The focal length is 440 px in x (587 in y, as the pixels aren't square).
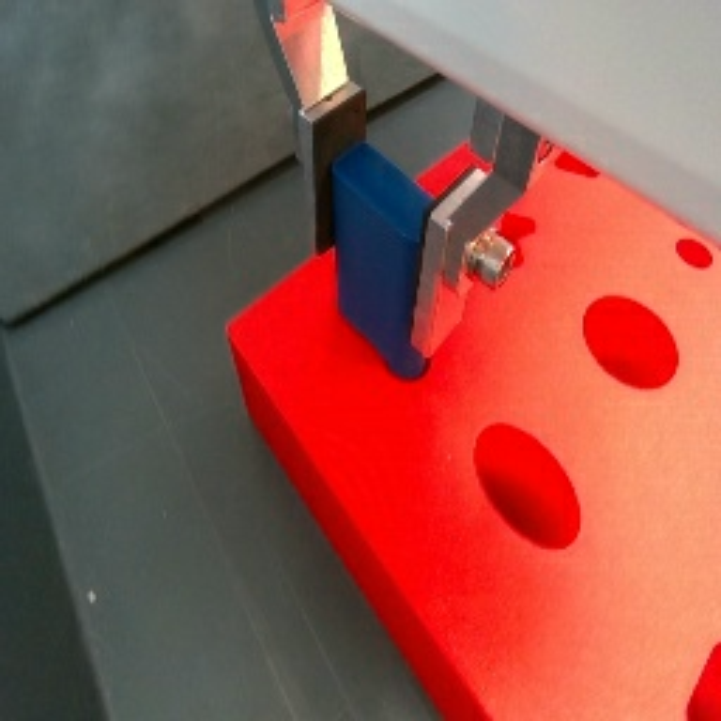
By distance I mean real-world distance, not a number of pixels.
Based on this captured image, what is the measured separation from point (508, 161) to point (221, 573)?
15.5 centimetres

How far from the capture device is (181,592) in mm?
177

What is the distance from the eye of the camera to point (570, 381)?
16.2 centimetres

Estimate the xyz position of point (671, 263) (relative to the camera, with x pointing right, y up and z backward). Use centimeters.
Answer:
(13.9, 3.3, -19.0)

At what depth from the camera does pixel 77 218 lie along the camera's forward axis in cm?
24.1

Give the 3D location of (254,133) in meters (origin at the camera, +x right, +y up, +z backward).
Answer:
(-0.062, 0.111, -0.282)

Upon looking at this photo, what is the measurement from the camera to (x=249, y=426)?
21.1 centimetres

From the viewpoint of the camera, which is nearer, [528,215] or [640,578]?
[640,578]

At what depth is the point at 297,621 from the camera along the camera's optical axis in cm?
17.2

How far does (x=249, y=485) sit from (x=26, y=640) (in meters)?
0.086

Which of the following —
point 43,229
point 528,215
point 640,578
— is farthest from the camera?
point 43,229

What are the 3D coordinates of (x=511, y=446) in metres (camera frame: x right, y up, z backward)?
(0.057, -0.022, -0.158)

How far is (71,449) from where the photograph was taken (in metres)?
0.205

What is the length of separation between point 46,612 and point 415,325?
0.506 feet

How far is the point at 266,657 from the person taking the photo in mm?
166

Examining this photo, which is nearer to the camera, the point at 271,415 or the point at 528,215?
the point at 271,415

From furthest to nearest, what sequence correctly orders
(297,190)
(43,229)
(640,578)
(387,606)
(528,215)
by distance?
1. (297,190)
2. (43,229)
3. (528,215)
4. (387,606)
5. (640,578)

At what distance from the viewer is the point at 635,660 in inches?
4.72

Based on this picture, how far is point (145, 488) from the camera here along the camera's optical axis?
0.645 feet

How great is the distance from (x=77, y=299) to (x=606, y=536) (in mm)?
268

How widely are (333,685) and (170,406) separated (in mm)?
123

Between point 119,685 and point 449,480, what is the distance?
5.27 inches

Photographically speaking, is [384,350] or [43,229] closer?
[384,350]
